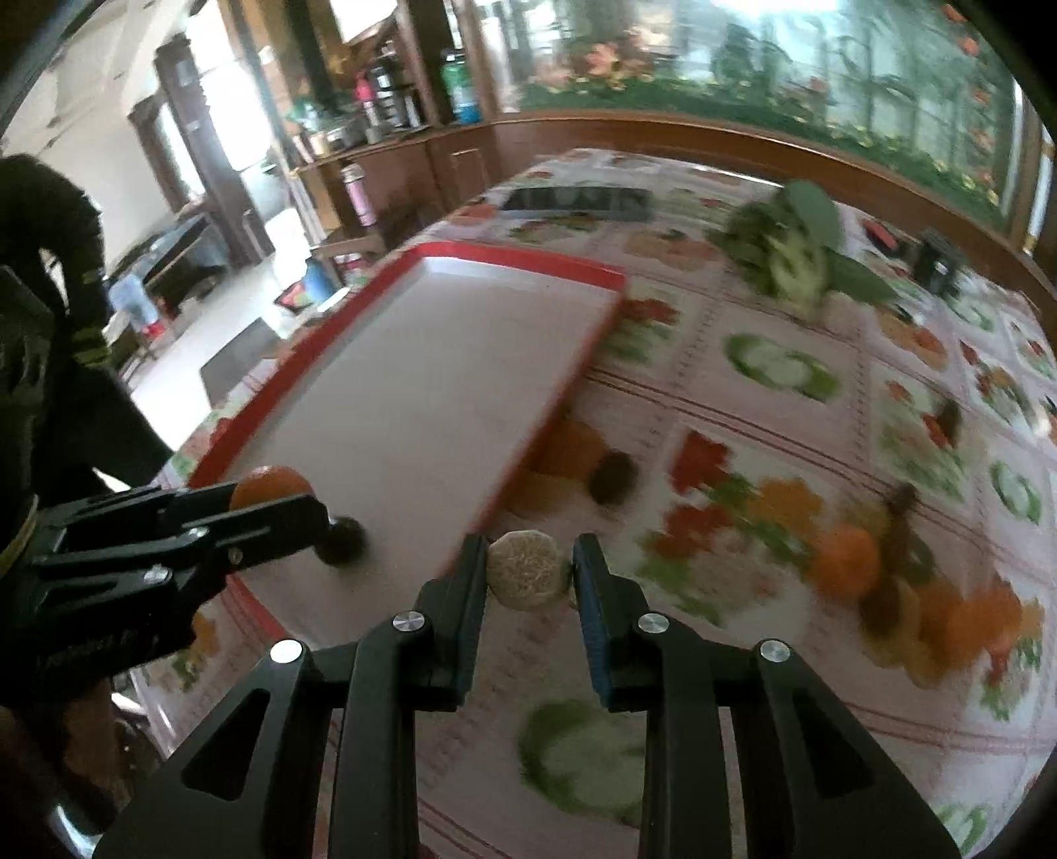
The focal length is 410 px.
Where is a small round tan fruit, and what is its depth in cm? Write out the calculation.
Position in the image: (529, 572)
Endpoints: (527, 529), (527, 612)
Apparent size = 612 - 529 = 83 px
Real size: about 2.4 cm
Distance from the camera = focal length * real size / apparent size = 410 * 2.4 / 83 = 11.9 cm
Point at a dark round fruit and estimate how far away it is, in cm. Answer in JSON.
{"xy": [344, 539], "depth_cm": 17.9}
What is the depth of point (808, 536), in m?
0.160
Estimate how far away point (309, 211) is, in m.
1.633
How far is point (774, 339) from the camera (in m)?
0.237
